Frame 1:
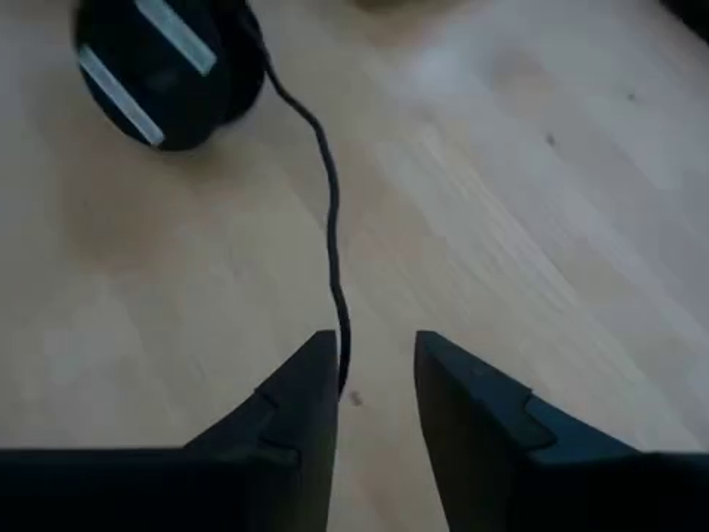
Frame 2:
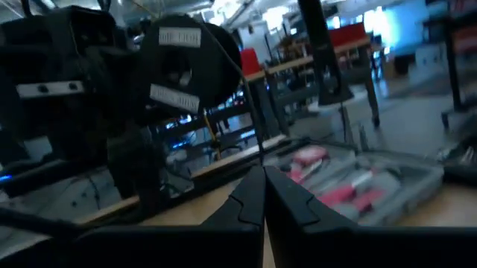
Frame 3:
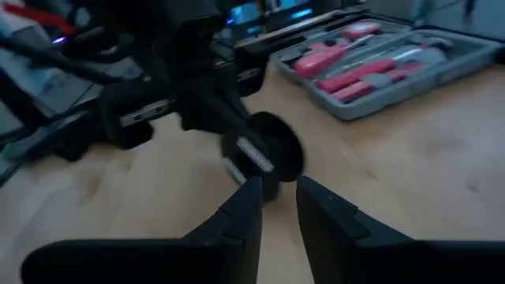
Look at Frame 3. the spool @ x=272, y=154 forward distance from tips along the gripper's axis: 9cm.
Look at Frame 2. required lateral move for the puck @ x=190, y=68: Left.
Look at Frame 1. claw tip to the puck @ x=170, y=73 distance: 13cm.
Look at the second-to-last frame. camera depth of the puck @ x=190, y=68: 17cm.
